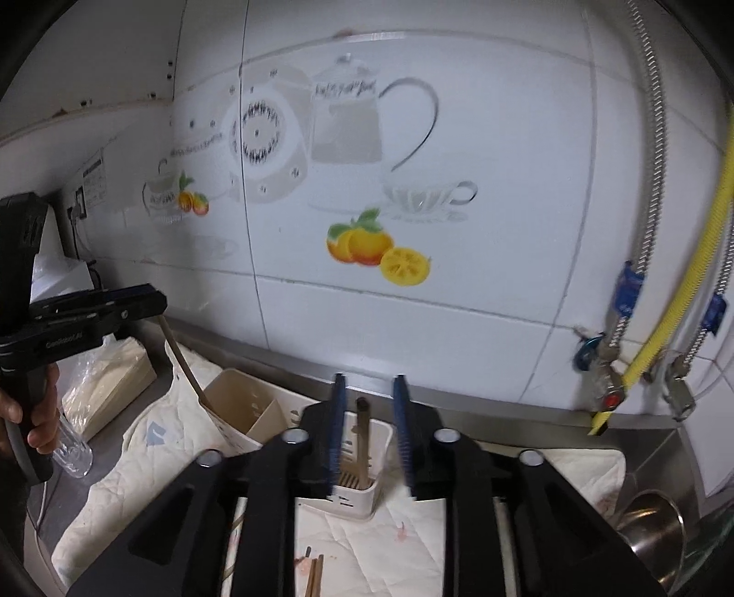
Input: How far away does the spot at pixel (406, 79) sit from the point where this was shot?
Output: The z-distance from the camera to the spot at pixel (406, 79) is 16.7 centimetres.
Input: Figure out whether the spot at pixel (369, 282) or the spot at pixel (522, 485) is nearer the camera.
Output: The nearer to the camera, of the spot at pixel (522, 485) and the spot at pixel (369, 282), is the spot at pixel (522, 485).
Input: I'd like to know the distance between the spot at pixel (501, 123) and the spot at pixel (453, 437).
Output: The vector from the spot at pixel (501, 123) to the spot at pixel (453, 437) has a length of 21.8 centimetres.
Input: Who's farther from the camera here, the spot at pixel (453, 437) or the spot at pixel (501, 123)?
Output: Comparing the spot at pixel (501, 123) and the spot at pixel (453, 437), the more distant object is the spot at pixel (501, 123).
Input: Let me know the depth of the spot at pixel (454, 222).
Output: The z-distance from the camera to the spot at pixel (454, 222) is 21.9 centimetres.
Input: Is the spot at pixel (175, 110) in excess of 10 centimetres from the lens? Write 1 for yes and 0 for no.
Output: 1
